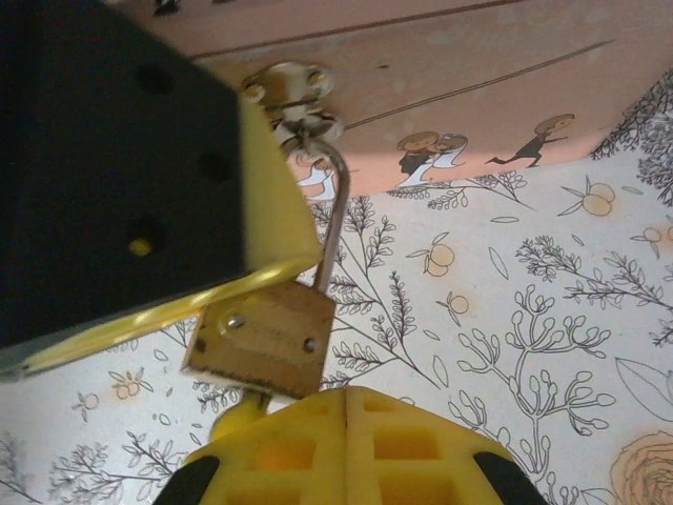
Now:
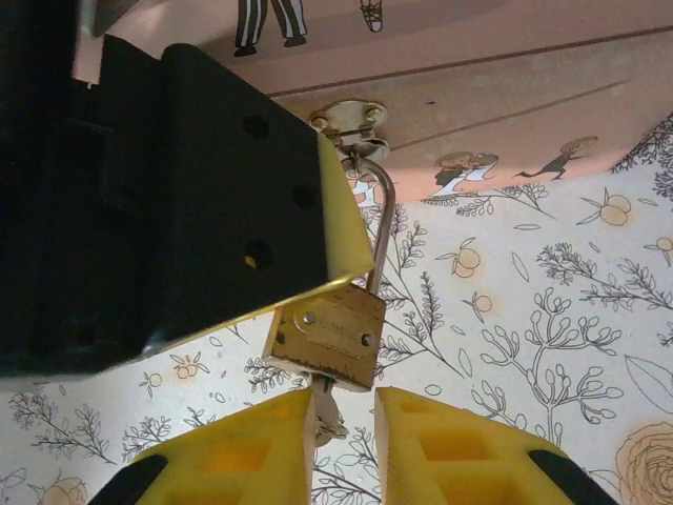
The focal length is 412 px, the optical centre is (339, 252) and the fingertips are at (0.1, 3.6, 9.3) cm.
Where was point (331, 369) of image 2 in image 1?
[263, 381]
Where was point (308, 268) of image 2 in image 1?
[218, 255]
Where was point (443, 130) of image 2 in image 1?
[402, 105]
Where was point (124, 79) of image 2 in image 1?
out of view
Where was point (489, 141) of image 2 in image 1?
[455, 119]
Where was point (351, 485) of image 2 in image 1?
out of view
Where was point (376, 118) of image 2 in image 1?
[321, 85]
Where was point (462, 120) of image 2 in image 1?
[422, 91]
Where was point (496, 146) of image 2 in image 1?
[464, 125]
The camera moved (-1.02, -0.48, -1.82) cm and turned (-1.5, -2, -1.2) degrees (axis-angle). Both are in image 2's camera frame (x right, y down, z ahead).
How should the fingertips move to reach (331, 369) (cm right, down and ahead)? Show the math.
In image 1: (263, 381)
Lens distortion: small
Without the rotation = (263, 381) rotated by (1.5, 2, 1.2) degrees = (276, 367)
Shift in x = 276 - 331 = -55 px
Pixels from centre = 276 - 339 = -63 px
Depth = (focal length * move right - pixels from centre * move ahead) / shift = (412 * (-1.02) - (-63) * (-1.82)) / (-55) = (-420.24 - 114.66) / (-55) = -534.9 / (-55) = 9.7 cm
Right of the camera = (x - centre x) * depth / focal length = (331 - 339) * 9.7 / 412 = -0.2 cm
Down from the camera = (y - centre y) * depth / focal length = (369 - 252) * 9.7 / 412 = 2.8 cm
Offset = (right, down, depth) - fingertips = (-0.2, 2.8, 9.7) - (0.1, 3.6, 9.3) = (-0.3, -0.8, 0.4) cm
Is that point where the fingertips would close? maybe
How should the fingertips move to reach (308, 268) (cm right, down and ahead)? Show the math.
In image 1: (218, 255)
Lens distortion: small
Without the rotation = (218, 255) rotated by (1.5, 2, 1.2) degrees = (234, 242)
Shift in x = 234 - 308 = -74 px
Pixels from centre = 234 - 339 = -105 px
Depth = (focal length * move right - pixels from centre * move ahead) / shift = (412 * (-1.02) - (-105) * (-1.82)) / (-74) = (-420.24 - 191.1) / (-74) = -611.34 / (-74) = 8.3 cm
Right of the camera = (x - centre x) * depth / focal length = (308 - 339) * 8.3 / 412 = -0.6 cm
Down from the camera = (y - centre y) * depth / focal length = (268 - 252) * 8.3 / 412 = 0.3 cm
Offset = (right, down, depth) - fingertips = (-0.6, 0.3, 8.3) - (0.1, 3.6, 9.3) = (-0.7, -3.3, -1.0) cm
Is that point where the fingertips would close? no
